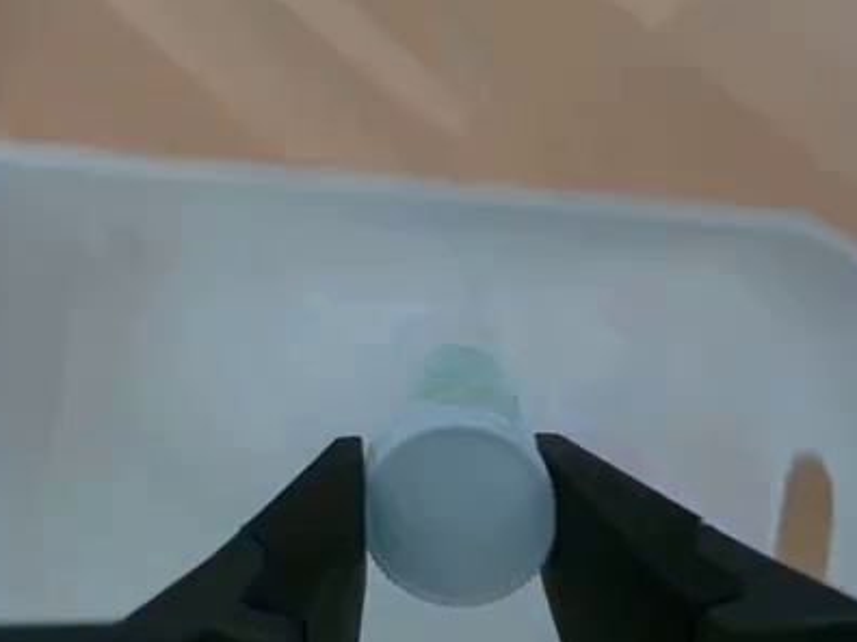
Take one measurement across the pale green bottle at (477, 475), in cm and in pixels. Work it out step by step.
Actual size ~ 2.4 cm
Edge pixels: (366, 475), (548, 475)
Apparent size = 548 - 366 = 182 px
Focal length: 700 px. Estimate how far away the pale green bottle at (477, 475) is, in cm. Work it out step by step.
Distance from the camera = focal length * actual size / apparent size = 700 * 2.4 / 182 = 9.2 cm
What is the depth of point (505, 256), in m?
0.188
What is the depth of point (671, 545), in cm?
7.2
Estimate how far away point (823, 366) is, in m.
0.183
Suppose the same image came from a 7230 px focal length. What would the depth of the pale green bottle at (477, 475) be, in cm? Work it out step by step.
Distance from the camera = focal length * actual size / apparent size = 7230 * 2.4 / 182 = 95.3 cm
